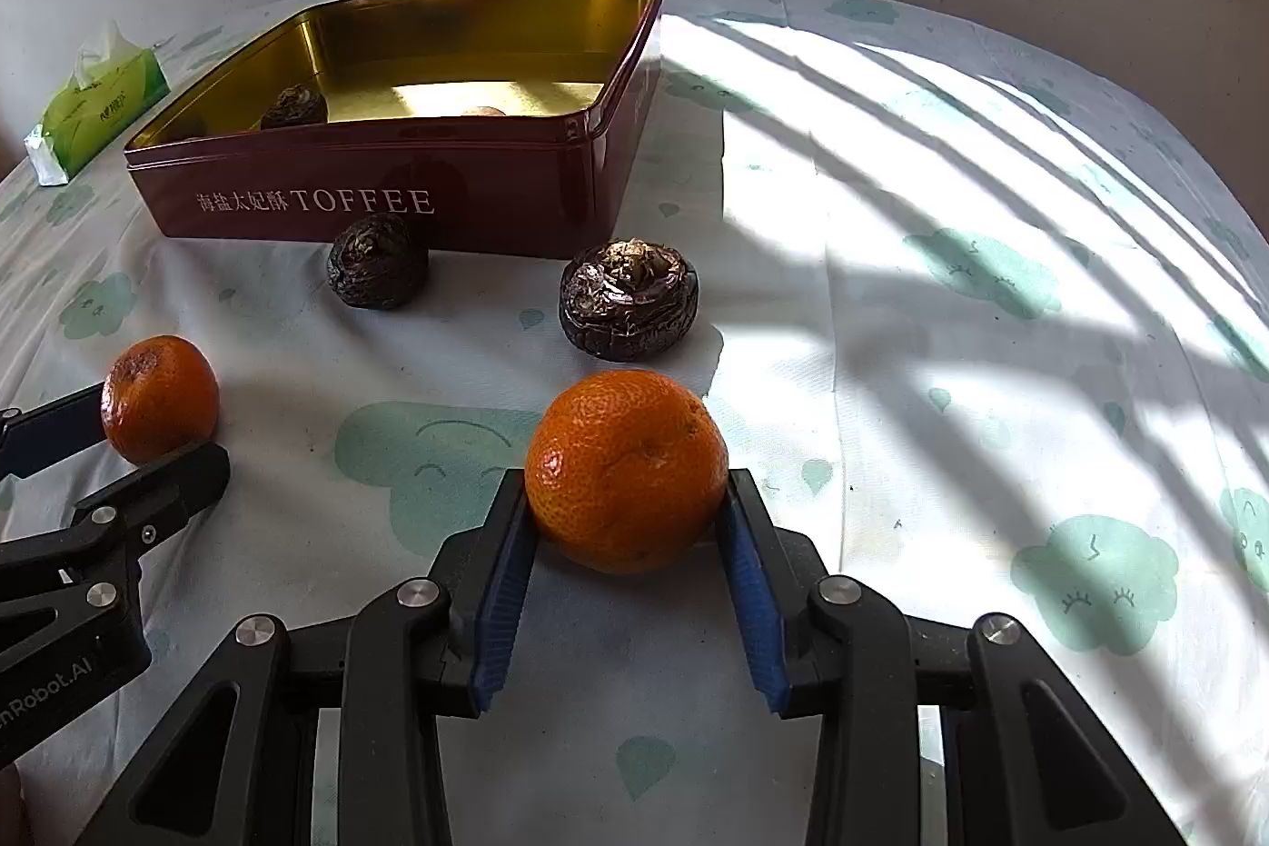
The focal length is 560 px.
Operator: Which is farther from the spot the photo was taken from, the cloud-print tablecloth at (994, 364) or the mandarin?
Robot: The cloud-print tablecloth
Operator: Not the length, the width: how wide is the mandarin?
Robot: 3.9 centimeters
